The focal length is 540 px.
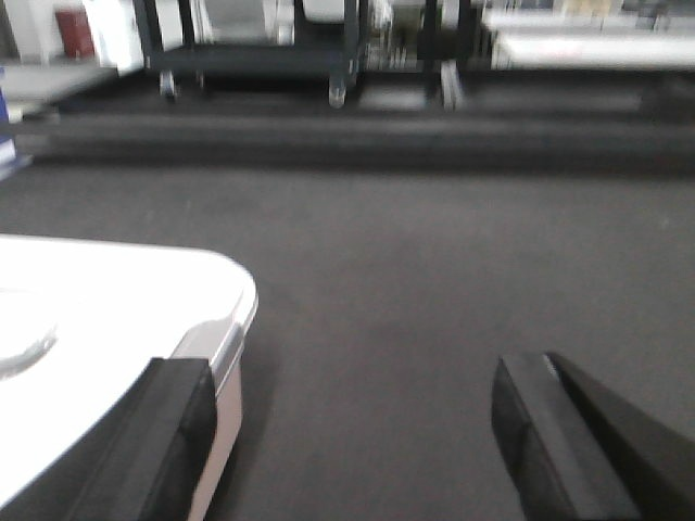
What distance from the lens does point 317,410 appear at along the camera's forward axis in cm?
49.1

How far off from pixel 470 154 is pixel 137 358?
76.9cm

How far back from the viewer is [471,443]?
453 millimetres

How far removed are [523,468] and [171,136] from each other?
1.088 metres

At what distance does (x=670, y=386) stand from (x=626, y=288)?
161 millimetres

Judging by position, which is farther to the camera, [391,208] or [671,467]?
[391,208]

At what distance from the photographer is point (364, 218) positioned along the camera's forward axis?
0.822 m

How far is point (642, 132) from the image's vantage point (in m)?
0.932

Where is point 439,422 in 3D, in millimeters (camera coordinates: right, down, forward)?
(81, 158, 472)

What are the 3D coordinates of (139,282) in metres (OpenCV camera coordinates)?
(-0.154, 0.030, 0.401)

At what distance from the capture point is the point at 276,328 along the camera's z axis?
60.0 centimetres

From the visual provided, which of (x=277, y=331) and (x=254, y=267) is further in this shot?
(x=254, y=267)

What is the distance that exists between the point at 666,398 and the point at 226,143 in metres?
0.849

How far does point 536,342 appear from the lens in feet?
1.840

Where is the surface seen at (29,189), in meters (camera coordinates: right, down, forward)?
(-0.600, -0.101, 1.025)

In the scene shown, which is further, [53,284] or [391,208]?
[391,208]

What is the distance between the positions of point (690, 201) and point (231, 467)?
76.5cm

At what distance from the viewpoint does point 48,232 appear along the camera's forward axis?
2.805 feet

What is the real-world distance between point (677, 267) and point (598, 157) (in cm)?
33.1

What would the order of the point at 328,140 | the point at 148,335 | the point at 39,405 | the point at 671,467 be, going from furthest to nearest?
the point at 328,140 > the point at 148,335 > the point at 39,405 > the point at 671,467

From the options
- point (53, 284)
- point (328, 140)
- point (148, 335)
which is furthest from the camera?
point (328, 140)

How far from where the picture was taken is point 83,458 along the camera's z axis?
8.0 cm

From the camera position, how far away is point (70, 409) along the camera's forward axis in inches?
11.74
